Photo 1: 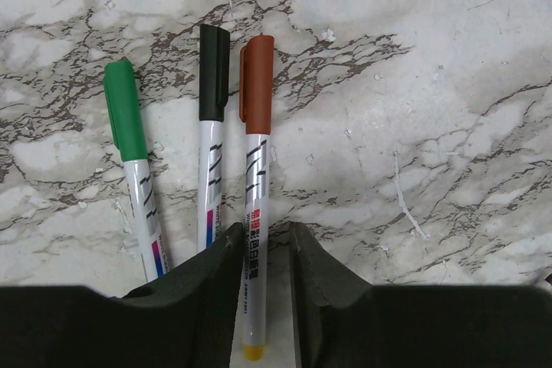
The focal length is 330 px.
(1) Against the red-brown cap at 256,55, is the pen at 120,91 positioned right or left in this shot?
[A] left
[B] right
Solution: [A]
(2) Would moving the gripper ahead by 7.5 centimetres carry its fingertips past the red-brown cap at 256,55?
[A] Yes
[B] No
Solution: [A]
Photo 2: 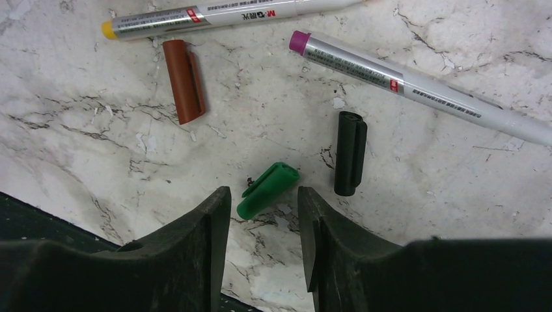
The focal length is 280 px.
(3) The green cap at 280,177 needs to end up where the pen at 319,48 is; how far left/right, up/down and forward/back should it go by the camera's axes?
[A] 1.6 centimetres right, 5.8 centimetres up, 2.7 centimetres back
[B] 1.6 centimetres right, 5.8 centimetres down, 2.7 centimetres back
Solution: [A]
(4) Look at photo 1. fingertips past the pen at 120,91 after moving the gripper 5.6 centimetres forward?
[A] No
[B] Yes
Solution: [B]
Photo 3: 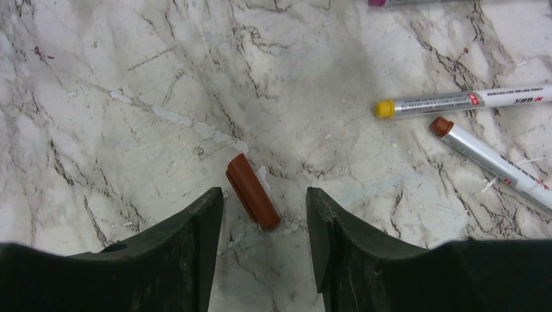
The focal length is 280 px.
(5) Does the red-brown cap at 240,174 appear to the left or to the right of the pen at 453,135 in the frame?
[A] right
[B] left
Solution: [B]
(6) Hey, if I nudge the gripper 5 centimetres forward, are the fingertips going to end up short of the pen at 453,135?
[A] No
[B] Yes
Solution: [A]
